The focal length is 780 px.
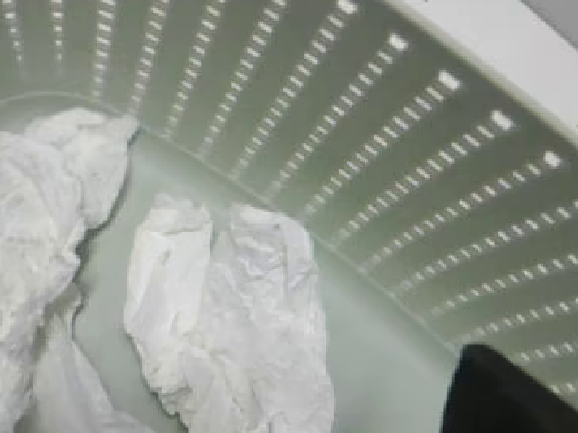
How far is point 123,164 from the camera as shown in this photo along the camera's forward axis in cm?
20.1

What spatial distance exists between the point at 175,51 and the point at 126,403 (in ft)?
0.281

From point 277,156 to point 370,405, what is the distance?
6.9cm

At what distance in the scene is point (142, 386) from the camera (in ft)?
0.624

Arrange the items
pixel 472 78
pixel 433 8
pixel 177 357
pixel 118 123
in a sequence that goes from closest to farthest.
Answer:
pixel 472 78 < pixel 177 357 < pixel 118 123 < pixel 433 8

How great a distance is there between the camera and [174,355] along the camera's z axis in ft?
0.592

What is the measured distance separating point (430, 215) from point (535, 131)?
0.137ft

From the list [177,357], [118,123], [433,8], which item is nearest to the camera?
[177,357]

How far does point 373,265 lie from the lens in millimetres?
206

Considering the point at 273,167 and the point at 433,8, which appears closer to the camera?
the point at 273,167

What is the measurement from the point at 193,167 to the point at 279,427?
71 mm

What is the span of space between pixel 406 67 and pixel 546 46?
0.116m

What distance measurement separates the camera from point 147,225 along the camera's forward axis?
188mm

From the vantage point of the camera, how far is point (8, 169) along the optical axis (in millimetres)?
191

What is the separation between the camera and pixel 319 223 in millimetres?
205

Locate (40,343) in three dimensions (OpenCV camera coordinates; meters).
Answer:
(-0.060, 0.030, 0.183)

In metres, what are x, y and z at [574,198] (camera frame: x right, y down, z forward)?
(0.053, -0.003, 0.152)

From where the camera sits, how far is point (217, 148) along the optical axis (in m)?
0.202

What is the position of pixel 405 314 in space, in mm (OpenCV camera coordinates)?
(31, 26, 211)

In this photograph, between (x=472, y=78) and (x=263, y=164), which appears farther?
(x=263, y=164)

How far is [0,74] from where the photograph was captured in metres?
0.189

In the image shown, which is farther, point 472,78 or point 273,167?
point 273,167

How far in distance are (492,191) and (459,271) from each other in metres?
0.033
